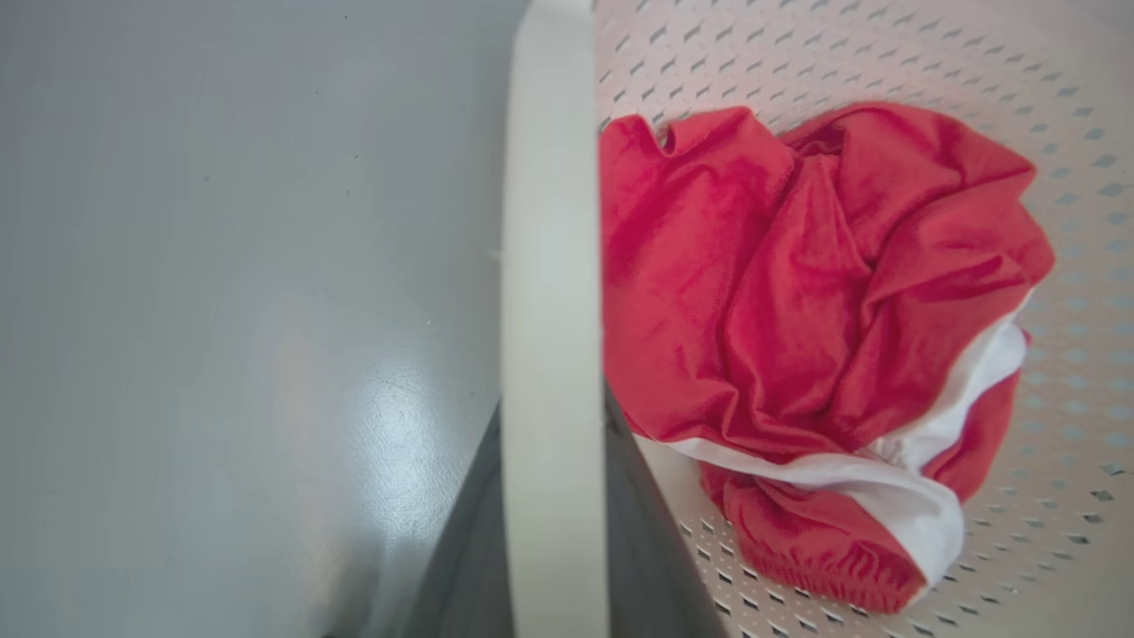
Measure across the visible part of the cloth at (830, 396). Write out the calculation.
Physical size ~ 19.2 cm
Edge pixels: (825, 115), (835, 596)
Apparent size = sqrt((835 - 825)**2 + (596 - 115)**2) = 481 px
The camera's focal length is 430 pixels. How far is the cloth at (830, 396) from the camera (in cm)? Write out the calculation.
Depth = focal length * physical size / apparent size = 430 * 19.2 / 481 = 17.2 cm
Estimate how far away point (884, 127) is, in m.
0.172
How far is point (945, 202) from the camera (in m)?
0.158
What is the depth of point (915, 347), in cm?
15.5
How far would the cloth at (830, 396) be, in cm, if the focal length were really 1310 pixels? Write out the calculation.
Depth = focal length * physical size / apparent size = 1310 * 19.2 / 481 = 52.3 cm
